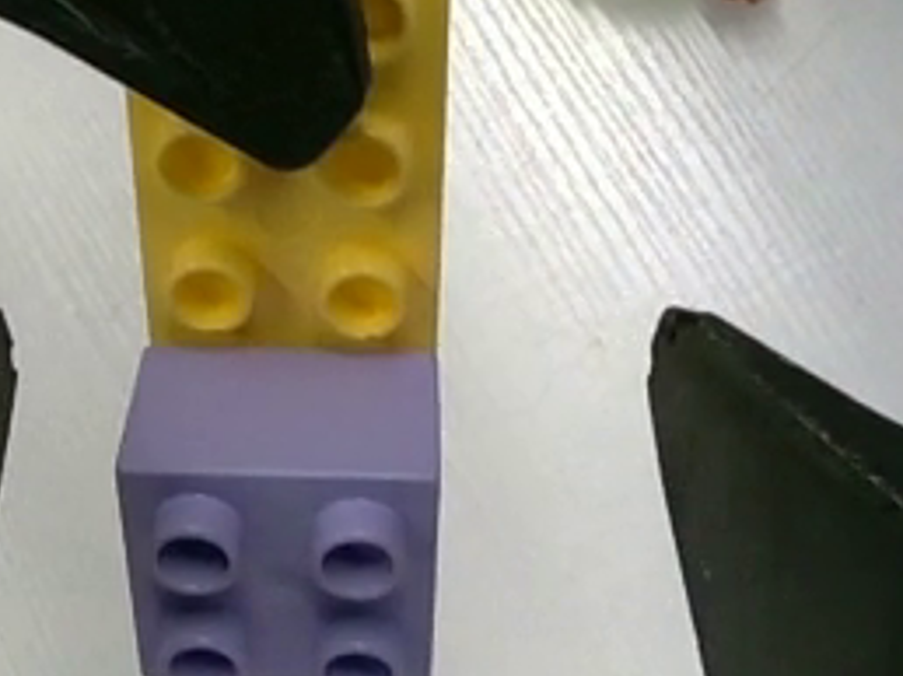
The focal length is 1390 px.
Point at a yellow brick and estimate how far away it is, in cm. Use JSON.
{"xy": [260, 257], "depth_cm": 14.0}
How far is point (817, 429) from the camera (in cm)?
10.4
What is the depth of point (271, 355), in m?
0.14
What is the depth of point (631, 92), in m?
0.35
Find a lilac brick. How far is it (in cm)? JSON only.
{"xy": [278, 467], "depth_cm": 13.1}
